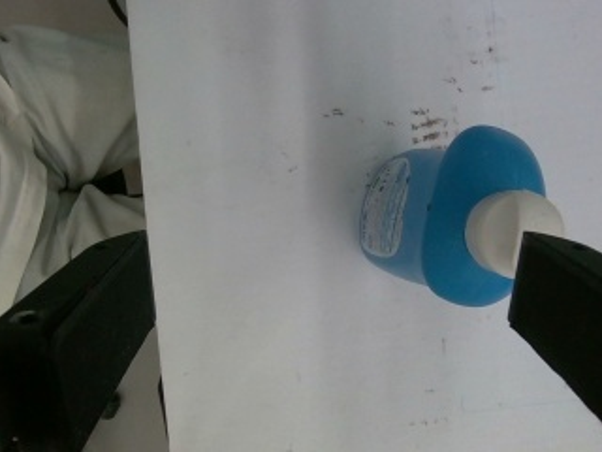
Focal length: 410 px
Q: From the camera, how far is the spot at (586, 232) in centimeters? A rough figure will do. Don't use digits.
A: thirty-five centimetres
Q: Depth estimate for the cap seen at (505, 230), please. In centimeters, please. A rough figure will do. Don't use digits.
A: fifteen centimetres
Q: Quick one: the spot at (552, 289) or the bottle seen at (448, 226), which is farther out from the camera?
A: the bottle seen at (448, 226)
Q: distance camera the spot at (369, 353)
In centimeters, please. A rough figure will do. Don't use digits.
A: thirty-four centimetres
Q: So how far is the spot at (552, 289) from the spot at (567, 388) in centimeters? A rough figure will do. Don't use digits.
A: thirty-four centimetres
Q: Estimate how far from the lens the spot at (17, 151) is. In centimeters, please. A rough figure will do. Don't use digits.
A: forty-one centimetres
